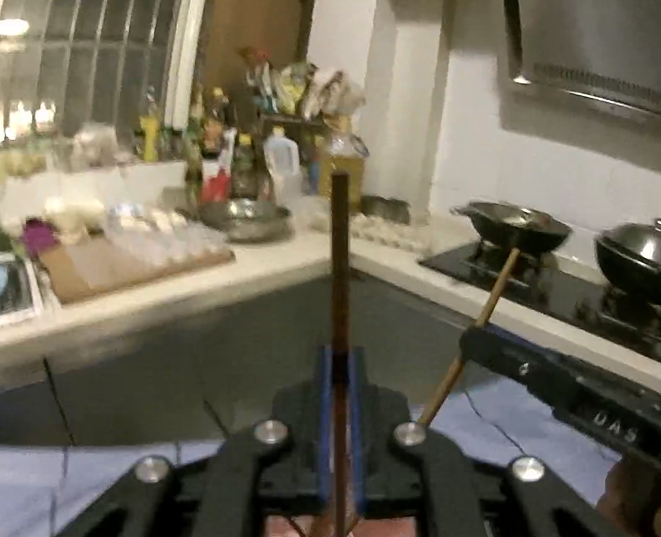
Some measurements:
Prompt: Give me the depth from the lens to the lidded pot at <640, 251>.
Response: ~657 millimetres

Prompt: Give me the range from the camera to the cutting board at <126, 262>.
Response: ~679 millimetres

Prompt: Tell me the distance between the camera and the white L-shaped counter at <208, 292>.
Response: ~684 millimetres

